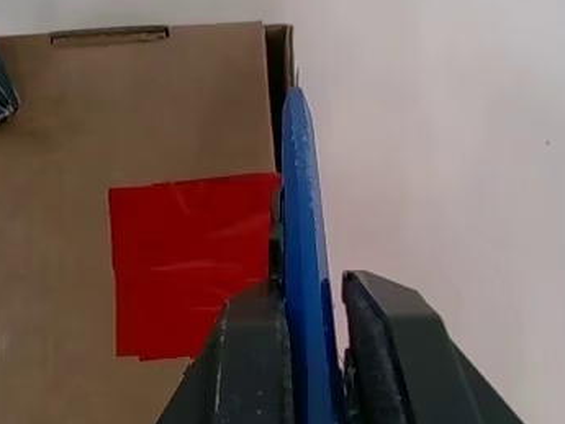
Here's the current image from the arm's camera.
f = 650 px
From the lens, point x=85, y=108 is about 16.0 cm away.
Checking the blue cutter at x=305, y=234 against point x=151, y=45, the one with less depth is the blue cutter at x=305, y=234.
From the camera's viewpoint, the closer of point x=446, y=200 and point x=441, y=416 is point x=441, y=416.
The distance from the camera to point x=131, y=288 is 13.9 cm.
